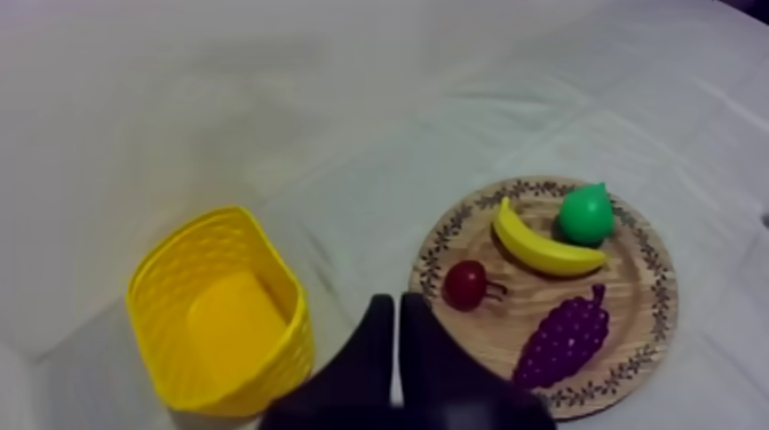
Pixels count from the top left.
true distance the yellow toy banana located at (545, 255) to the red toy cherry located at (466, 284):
9.9 cm
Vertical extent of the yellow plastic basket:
11.4 cm
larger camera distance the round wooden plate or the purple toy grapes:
the round wooden plate
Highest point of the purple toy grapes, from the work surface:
5.3 cm
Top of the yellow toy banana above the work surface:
3.8 cm
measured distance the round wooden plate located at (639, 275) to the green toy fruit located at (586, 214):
10.3 cm
